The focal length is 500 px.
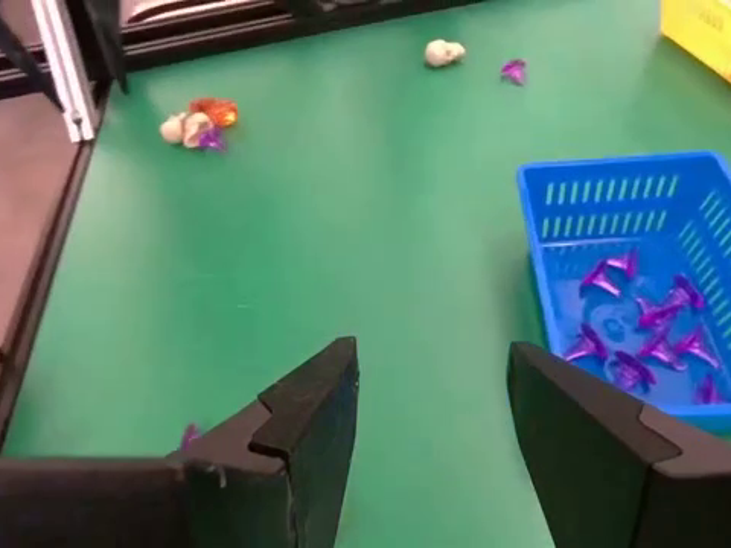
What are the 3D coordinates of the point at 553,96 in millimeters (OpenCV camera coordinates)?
(157, -148, 405)

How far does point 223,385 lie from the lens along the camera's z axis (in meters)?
0.286

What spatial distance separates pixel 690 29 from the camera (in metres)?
0.400

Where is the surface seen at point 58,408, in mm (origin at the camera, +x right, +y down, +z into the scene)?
(-177, 78, 293)

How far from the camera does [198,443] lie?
0.211ft

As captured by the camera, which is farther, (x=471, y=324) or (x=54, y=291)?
(x=54, y=291)

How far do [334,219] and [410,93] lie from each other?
158mm

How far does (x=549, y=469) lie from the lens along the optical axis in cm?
8.2

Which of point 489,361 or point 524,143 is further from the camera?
point 524,143

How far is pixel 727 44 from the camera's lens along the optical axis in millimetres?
369

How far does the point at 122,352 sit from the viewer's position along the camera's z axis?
311 millimetres

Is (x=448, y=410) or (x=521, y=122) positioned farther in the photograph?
(x=521, y=122)

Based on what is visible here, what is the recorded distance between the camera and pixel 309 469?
70 millimetres

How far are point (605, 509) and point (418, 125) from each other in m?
0.374

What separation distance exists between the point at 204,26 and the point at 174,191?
0.246m

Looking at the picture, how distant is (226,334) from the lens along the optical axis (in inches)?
12.14

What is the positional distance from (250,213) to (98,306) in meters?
0.119

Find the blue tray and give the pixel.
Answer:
[673, 289]
